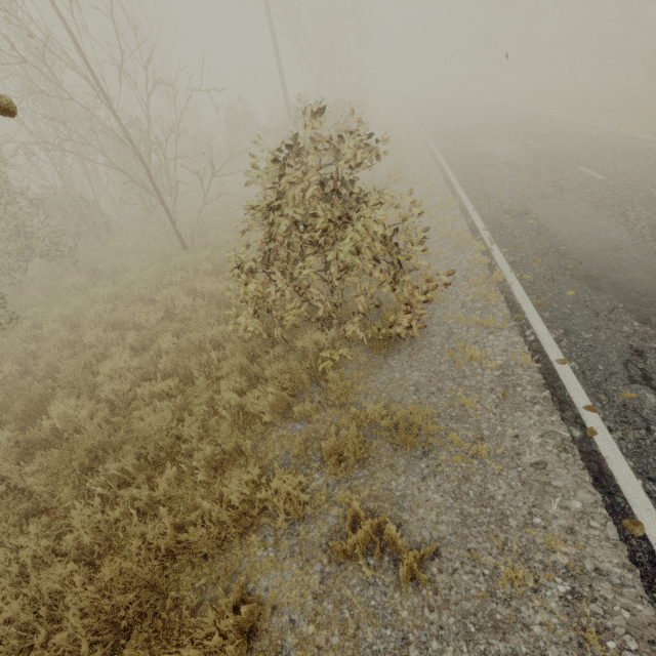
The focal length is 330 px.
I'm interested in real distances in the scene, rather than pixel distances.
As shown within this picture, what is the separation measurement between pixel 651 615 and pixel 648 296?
4.44 meters

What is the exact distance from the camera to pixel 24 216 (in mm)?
9109

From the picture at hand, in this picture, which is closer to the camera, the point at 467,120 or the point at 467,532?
the point at 467,532

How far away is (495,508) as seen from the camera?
3254mm

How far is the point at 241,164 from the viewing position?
22.0 m

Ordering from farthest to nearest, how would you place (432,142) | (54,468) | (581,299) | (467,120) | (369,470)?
(467,120) > (432,142) > (581,299) > (54,468) > (369,470)

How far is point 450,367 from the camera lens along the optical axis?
4852 millimetres

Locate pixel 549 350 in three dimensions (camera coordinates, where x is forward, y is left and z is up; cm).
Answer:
(461, -312, -31)

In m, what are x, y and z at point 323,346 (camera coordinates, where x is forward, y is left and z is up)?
(4.91, 0.07, -0.28)

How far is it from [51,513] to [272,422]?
2.96 m

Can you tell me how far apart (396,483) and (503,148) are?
15621 mm

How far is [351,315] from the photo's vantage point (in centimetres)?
579

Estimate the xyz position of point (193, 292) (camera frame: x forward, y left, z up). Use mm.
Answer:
(8016, 3294, 864)

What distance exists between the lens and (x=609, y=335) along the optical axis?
457 centimetres

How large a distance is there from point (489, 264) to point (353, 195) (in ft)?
12.9

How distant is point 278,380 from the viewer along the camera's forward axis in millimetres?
5023

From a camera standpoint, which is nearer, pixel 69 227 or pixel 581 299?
pixel 581 299

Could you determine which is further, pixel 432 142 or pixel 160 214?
pixel 432 142

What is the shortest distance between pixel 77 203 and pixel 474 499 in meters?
15.4

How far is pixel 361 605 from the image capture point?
282cm

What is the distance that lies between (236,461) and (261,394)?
0.99m

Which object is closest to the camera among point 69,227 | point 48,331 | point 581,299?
point 581,299

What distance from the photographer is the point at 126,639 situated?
3053mm
